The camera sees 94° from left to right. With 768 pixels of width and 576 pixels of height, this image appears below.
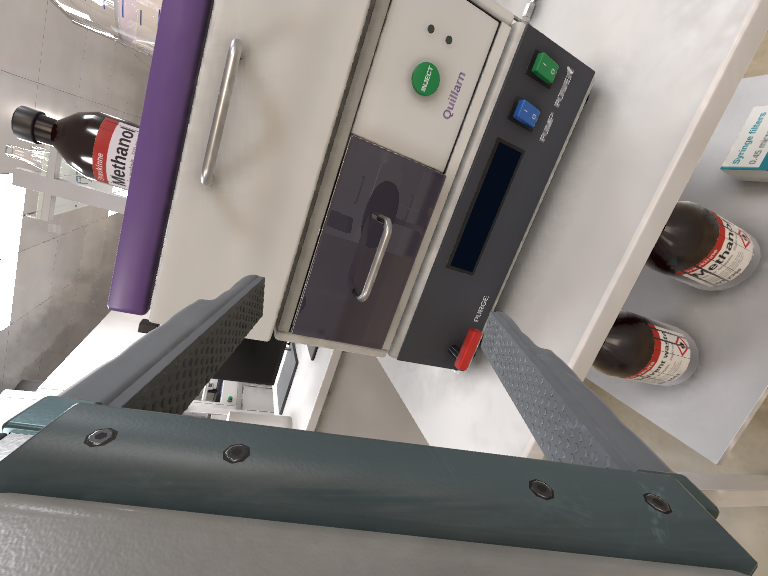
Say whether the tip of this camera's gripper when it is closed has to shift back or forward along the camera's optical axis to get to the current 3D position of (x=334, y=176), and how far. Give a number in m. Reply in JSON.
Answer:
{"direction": "forward", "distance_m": 0.133}

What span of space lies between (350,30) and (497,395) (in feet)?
1.327

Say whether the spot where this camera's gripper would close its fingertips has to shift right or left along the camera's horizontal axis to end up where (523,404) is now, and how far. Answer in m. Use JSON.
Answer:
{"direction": "right", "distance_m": 0.064}

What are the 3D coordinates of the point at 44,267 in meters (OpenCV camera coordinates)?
(-2.915, -0.176, 3.079)

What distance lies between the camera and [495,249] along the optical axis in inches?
16.64

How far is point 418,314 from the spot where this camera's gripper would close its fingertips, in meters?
0.216

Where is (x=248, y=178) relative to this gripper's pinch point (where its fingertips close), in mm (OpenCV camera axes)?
(-112, -108, 99)

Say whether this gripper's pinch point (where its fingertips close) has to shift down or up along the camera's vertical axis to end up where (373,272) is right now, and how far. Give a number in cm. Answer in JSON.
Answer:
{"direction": "up", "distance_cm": 2.9}

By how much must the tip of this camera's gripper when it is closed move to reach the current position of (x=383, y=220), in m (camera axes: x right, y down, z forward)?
(0.004, -0.079, 0.133)

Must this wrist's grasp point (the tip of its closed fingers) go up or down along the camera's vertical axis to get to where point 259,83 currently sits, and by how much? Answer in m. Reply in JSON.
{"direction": "up", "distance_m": 0.178}

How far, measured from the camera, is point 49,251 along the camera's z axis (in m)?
3.094

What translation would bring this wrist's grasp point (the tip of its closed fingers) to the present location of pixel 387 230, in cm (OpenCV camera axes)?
(0.7, -6.8, 12.4)

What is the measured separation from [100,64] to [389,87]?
4.162 m

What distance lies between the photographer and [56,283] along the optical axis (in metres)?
3.374

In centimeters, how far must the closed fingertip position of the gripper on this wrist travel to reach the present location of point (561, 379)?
10.3

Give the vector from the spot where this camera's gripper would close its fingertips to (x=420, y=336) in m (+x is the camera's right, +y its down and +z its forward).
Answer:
(0.048, 0.043, 0.221)

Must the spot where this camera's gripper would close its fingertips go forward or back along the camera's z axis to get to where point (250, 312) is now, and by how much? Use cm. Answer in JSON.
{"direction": "back", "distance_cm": 2.8}

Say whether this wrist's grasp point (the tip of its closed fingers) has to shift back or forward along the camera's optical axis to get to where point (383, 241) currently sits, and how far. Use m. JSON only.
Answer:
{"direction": "forward", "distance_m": 0.126}

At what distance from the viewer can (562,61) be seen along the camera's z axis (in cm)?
37.3

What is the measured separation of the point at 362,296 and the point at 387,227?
2.77 inches
